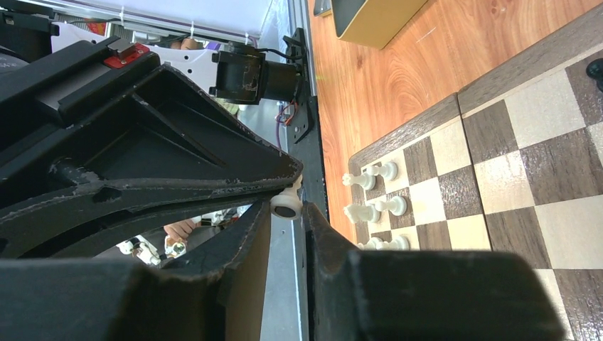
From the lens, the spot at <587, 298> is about 5.3 inches away.
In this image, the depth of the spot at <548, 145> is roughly 5.9 inches.
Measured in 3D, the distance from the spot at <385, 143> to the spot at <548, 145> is 5.1 inches.
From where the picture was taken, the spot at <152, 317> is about 1.4 inches away.
